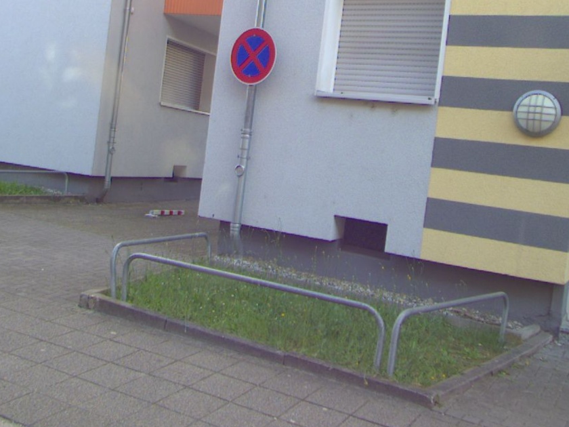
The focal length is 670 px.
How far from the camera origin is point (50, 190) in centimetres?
1213

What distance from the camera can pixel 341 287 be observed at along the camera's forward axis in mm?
6701

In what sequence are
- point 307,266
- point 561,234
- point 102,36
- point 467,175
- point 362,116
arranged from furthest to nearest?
point 102,36 > point 307,266 > point 362,116 > point 467,175 > point 561,234

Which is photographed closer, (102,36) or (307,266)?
(307,266)

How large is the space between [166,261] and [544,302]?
11.8 feet

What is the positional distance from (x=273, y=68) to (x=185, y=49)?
807 cm

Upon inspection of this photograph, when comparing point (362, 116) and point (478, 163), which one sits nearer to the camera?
point (478, 163)

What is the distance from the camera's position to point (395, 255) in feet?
21.4

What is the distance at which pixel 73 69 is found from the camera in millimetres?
11792

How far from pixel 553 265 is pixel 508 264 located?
366 millimetres

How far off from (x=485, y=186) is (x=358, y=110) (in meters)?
1.42

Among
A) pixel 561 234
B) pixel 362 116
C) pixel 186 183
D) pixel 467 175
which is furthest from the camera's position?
pixel 186 183

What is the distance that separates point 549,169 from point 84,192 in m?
8.55

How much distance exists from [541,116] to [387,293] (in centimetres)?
214

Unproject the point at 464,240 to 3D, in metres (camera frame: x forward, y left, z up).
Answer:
(6.24, -1.65, -0.23)

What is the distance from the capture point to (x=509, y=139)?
6.03 meters

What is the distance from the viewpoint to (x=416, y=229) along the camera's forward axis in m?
6.44

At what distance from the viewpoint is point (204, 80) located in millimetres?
15314

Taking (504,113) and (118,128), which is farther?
(118,128)

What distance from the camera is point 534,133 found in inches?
232

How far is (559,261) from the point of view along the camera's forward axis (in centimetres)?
588

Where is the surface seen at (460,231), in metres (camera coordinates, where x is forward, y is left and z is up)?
(6.21, -1.61, -0.15)

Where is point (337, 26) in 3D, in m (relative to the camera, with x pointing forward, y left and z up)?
(7.01, -0.56, 1.92)
